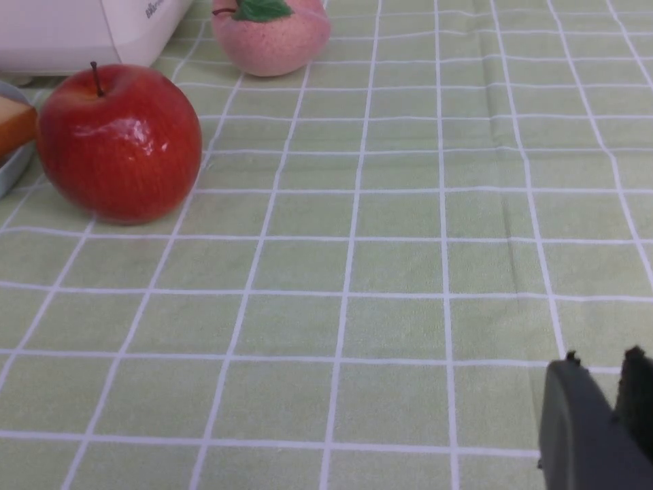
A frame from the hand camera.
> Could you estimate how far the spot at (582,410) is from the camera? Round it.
Around 0.09 metres.
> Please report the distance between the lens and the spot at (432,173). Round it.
Around 0.35 metres.
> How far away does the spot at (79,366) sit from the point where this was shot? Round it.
Around 0.28 metres.
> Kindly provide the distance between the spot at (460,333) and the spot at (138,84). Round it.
Around 0.19 metres.
